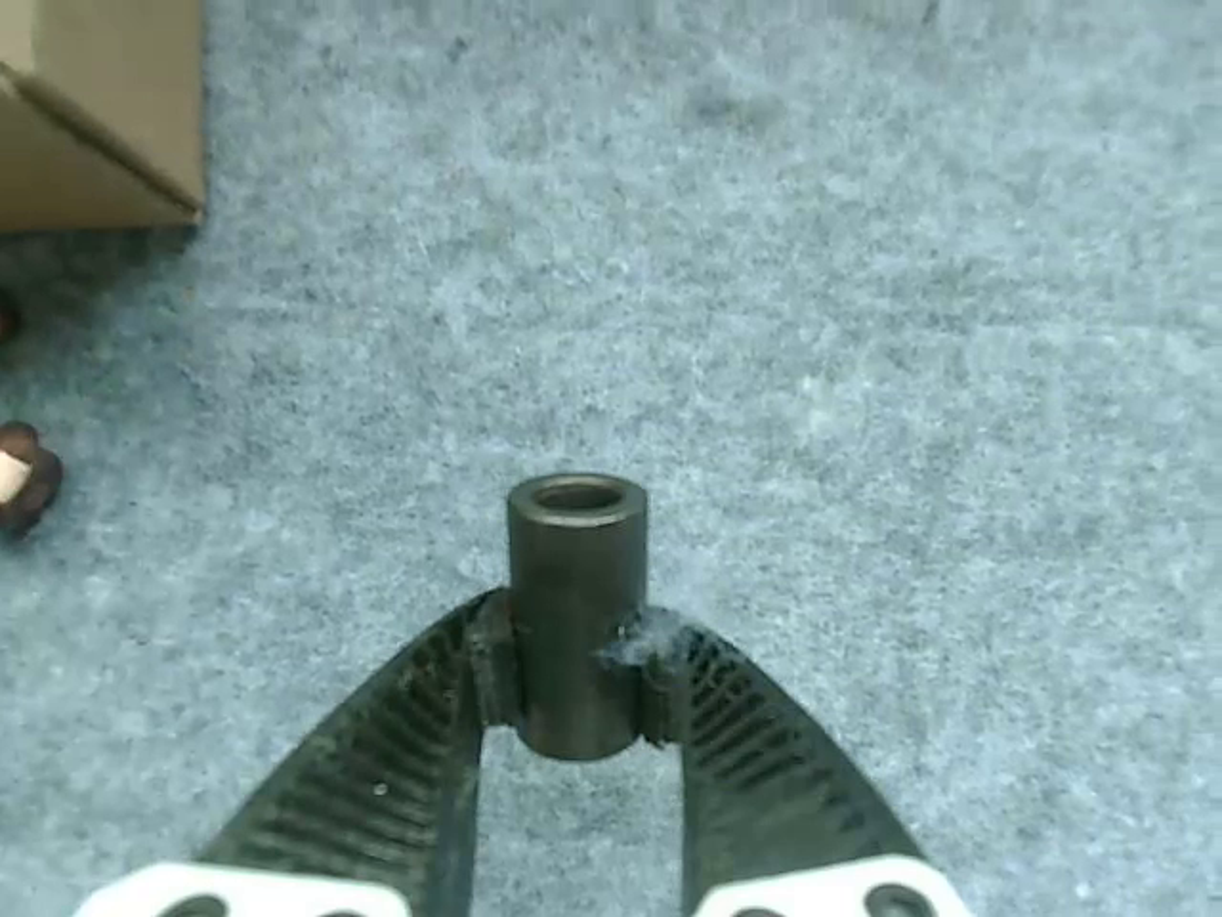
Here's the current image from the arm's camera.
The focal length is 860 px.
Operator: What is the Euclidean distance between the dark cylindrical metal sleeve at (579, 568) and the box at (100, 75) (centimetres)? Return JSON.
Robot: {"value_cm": 10.1}
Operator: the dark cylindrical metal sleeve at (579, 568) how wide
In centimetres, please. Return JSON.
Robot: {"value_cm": 1.6}
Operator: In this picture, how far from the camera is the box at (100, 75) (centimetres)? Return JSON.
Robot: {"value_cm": 12.5}
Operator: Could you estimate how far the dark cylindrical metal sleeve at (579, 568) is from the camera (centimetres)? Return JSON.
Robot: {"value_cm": 10.6}
